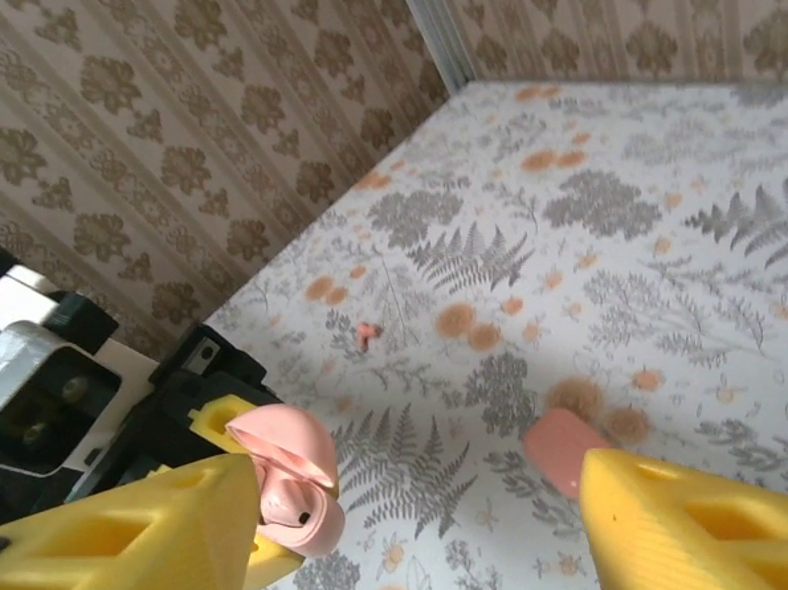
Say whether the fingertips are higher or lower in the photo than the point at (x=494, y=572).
higher
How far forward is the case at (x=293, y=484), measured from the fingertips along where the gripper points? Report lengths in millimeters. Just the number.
55
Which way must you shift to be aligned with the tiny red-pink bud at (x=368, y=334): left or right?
left
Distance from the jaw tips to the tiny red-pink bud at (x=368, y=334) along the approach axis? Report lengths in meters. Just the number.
0.385
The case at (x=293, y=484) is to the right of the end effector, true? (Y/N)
N
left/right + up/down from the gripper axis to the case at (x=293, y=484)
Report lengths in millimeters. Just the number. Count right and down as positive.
-40, 61
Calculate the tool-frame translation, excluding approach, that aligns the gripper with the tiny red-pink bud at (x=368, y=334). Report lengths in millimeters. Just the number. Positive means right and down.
-43, 202
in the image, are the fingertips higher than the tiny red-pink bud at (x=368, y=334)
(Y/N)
N
